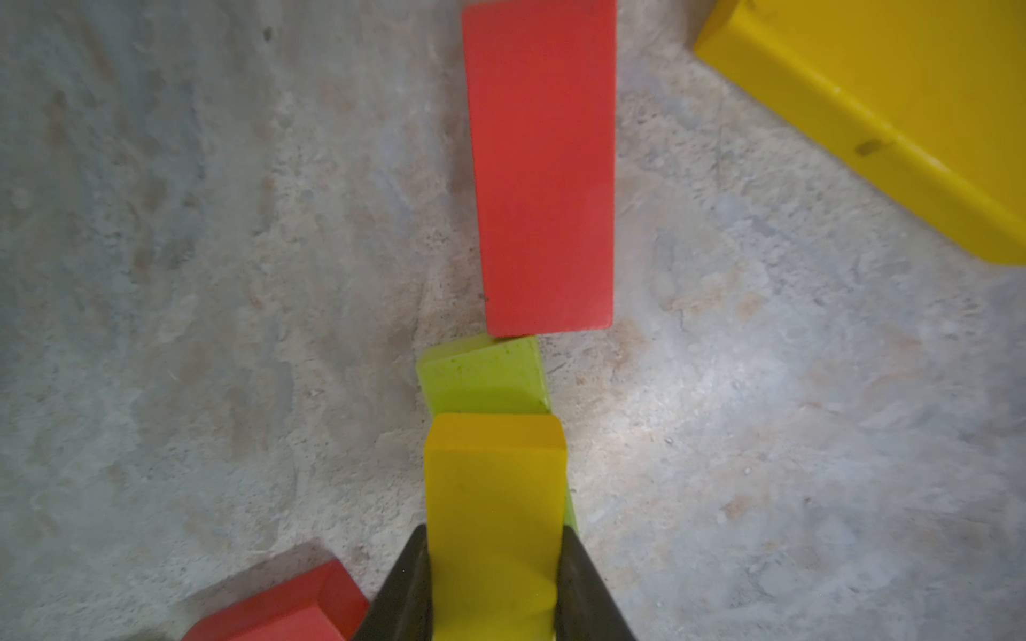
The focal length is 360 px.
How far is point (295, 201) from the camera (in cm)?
8.5
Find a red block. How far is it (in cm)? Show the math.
Pixel: (539, 47)
Opposite edges: (474, 168), (613, 168)
Apparent size = 613 - 474 = 139 px
Actual size ≈ 2.9 cm
Depth = focal length × actual size / apparent size = 360 × 2.9 / 139 = 7.5 cm
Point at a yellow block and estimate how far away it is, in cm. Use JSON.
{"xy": [899, 81], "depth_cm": 7.0}
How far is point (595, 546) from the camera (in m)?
0.11
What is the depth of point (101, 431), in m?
0.10
